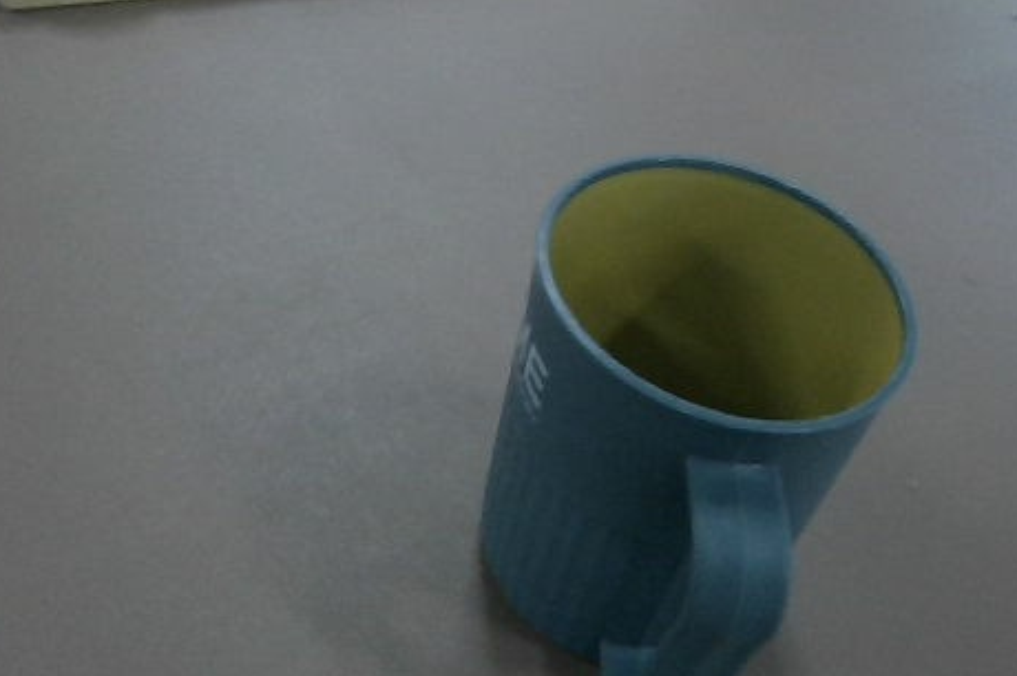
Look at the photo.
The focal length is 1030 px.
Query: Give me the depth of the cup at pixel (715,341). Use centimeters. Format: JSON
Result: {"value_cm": 26.7}
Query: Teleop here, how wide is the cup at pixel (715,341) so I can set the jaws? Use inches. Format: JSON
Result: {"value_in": 2.7}
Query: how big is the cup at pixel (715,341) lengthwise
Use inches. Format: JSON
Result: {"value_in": 4.8}
